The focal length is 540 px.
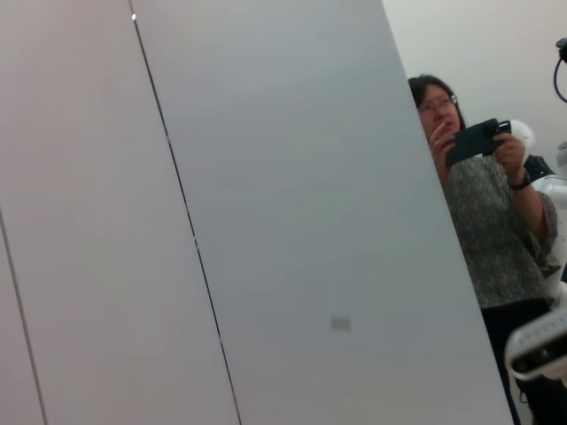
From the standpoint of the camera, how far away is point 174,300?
78.1 cm

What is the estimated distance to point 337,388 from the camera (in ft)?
2.730

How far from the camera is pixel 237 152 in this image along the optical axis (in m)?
0.881

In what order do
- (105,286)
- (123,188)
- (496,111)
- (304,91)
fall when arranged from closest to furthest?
(105,286), (123,188), (304,91), (496,111)

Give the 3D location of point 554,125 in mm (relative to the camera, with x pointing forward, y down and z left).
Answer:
(2075, -342, -1052)

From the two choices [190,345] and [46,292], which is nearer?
[46,292]

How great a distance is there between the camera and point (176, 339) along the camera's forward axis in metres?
0.754

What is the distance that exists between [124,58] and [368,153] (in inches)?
16.15

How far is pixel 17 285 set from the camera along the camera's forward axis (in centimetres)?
52.3

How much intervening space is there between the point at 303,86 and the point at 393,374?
1.535ft

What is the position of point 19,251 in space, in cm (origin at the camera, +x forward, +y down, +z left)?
(53.8, 3.6, 25.5)

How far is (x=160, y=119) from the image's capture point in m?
0.908

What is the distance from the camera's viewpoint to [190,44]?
904 millimetres

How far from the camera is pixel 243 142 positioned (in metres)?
0.880

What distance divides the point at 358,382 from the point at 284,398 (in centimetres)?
11.8

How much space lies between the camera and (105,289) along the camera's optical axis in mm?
642

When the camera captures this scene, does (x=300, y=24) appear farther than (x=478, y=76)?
No

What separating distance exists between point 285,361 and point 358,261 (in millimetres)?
195

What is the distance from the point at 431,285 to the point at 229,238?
12.70 inches

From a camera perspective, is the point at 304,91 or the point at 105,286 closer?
the point at 105,286

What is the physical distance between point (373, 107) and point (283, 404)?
484 millimetres

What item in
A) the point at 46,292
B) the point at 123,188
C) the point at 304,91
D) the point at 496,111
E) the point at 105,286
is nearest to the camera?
the point at 46,292

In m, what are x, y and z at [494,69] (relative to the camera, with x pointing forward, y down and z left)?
(2.139, -0.572, -0.852)
